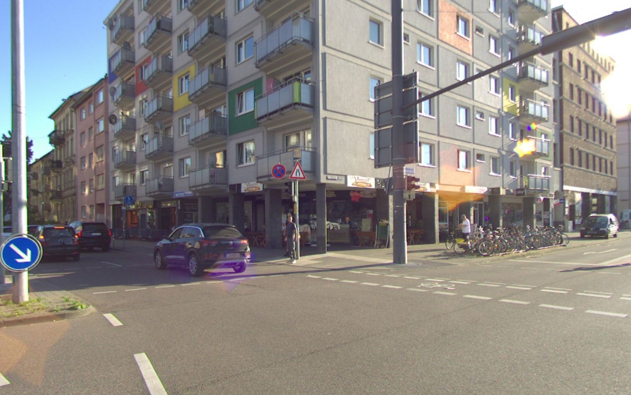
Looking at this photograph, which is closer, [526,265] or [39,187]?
[526,265]

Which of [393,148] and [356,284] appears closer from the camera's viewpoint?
[356,284]

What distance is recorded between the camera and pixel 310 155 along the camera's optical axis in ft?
60.1

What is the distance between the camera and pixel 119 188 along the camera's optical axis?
37577 millimetres

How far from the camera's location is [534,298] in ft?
26.8

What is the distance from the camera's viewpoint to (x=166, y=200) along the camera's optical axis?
1177 inches

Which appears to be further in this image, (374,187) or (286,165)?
(374,187)

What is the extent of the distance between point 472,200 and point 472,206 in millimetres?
357

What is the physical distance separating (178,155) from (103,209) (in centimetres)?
2017

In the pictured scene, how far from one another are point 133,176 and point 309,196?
21.2 meters

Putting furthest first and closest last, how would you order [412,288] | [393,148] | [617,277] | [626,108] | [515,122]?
1. [626,108]
2. [515,122]
3. [393,148]
4. [617,277]
5. [412,288]

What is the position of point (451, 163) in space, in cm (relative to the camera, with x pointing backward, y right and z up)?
(-2588, 829, 199)

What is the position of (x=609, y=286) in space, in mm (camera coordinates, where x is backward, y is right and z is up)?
(-9771, 6723, -1999)

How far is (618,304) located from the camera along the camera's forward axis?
7390 mm

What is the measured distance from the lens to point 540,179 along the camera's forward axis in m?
33.5

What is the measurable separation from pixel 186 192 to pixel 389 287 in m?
20.5

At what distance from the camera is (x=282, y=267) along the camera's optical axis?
1551cm

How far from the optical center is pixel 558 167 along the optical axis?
1573 inches

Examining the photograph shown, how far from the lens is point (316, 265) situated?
15.6 metres

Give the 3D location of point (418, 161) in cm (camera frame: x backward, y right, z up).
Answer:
(-1533, 375, 127)

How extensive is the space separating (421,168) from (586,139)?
32.3 meters

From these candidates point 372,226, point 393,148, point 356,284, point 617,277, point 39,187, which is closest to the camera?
point 356,284

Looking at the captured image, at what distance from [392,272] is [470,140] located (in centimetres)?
1727
